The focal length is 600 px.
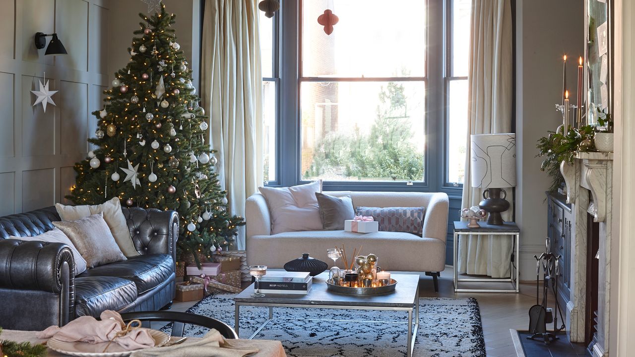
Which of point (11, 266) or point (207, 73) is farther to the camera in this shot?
point (207, 73)

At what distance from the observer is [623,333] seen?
2.84 m

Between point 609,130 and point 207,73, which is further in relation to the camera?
point 207,73

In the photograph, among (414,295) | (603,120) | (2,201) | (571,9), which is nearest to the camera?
(603,120)

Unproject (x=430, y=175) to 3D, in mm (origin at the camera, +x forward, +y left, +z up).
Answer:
(6508, -1220, 35)

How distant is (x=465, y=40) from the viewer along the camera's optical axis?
627cm

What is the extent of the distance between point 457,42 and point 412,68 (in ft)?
1.78

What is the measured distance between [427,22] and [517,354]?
12.8 feet

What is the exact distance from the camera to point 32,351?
4.92 ft

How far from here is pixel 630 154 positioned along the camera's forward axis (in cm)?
275

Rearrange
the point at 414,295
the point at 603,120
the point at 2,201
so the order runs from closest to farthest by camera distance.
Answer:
the point at 603,120, the point at 414,295, the point at 2,201

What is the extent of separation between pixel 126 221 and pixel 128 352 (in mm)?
3220

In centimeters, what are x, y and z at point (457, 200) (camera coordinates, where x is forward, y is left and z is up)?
(636, -147, -23)

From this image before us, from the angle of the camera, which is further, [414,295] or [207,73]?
[207,73]

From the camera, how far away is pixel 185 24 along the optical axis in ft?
19.9

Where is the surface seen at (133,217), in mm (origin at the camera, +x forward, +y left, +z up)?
(4730, 1442, -308)

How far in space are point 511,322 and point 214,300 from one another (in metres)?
2.31

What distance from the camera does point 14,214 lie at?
437cm

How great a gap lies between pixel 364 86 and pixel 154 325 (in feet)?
12.4

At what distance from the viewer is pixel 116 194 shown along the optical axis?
509 cm

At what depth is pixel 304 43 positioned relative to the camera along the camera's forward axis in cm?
668

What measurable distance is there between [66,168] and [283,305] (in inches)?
111

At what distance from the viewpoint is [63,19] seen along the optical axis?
5301mm
